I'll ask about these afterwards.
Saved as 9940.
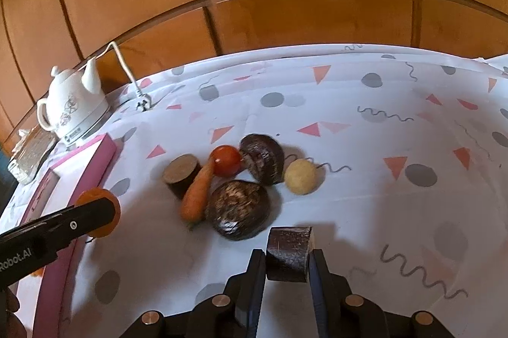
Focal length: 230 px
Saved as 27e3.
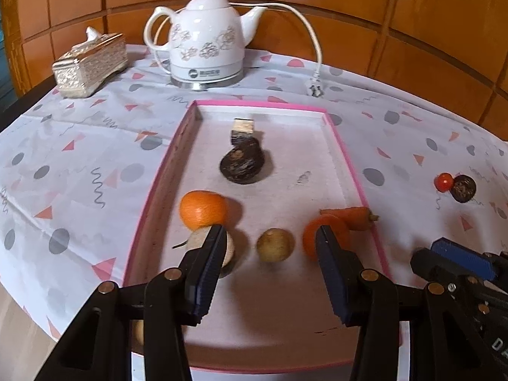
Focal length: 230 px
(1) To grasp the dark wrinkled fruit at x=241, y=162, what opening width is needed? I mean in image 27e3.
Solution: ~45 mm
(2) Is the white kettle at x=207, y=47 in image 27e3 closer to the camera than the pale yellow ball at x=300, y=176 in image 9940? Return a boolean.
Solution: false
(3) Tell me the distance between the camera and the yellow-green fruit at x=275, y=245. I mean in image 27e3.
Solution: ~164 mm
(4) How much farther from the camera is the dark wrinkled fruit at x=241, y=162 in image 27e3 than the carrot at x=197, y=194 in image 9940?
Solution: 49 mm
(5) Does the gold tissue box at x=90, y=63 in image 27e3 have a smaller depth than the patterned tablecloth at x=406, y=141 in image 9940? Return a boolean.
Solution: false
